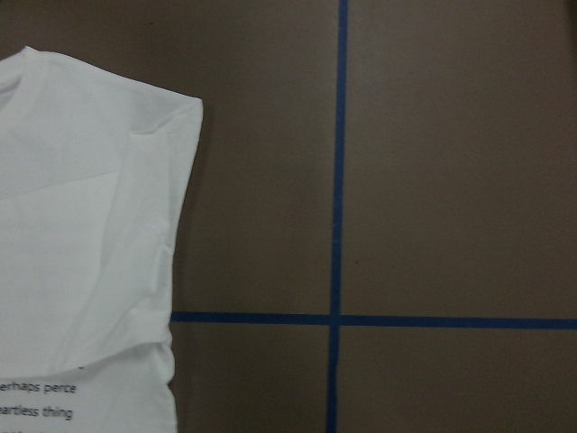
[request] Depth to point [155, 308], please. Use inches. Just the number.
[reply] 15.7
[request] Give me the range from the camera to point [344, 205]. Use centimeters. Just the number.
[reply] 42.9
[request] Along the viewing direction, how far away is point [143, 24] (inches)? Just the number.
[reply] 18.3
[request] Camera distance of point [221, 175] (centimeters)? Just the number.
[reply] 43.6
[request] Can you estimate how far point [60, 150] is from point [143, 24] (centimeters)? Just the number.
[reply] 16.6
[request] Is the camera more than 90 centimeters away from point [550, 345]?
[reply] No
